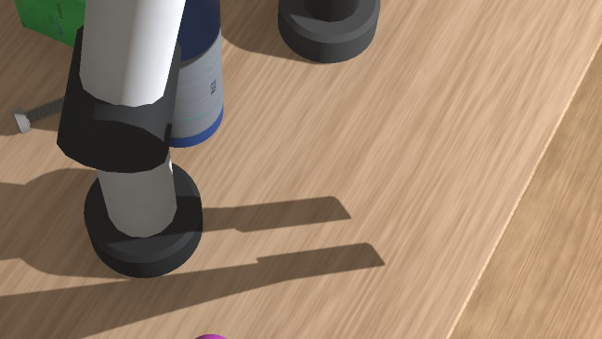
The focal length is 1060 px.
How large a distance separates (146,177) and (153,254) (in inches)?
3.29

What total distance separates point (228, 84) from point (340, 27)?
94mm

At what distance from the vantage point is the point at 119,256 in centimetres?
69.0

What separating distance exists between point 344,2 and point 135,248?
0.758 ft

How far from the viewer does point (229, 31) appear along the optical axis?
0.813 m

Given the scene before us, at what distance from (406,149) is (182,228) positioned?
0.590 ft

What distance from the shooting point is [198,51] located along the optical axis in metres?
0.664

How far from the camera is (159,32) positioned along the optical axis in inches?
19.23

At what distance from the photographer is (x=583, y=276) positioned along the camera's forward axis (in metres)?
1.756

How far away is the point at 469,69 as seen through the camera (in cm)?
80.8

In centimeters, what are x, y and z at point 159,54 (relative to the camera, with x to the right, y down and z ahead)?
(-6.8, -5.5, 50.8)

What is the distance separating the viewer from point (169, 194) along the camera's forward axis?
2.190 ft

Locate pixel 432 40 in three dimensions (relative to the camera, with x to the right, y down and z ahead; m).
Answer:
(0.101, -0.099, 0.818)

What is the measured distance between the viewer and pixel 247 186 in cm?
75.4

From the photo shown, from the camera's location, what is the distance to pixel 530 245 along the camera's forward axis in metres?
1.776

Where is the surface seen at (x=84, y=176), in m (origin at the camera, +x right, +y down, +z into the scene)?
(-0.154, 0.005, 0.751)
